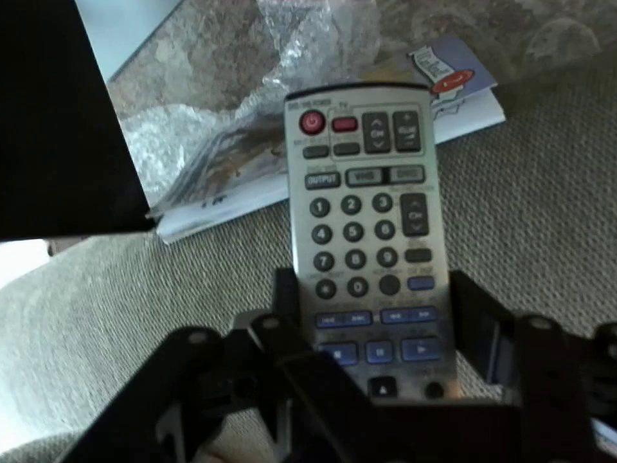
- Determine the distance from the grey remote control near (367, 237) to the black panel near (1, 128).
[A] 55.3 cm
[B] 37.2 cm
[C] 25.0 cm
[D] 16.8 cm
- [C] 25.0 cm
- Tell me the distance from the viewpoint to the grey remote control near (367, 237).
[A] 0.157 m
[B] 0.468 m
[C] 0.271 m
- [A] 0.157 m
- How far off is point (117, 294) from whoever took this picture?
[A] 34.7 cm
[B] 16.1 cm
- [A] 34.7 cm
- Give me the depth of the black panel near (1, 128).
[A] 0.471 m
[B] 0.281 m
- [B] 0.281 m
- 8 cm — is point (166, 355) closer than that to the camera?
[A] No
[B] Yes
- [A] No
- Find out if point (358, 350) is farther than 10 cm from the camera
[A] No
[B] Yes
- [B] Yes
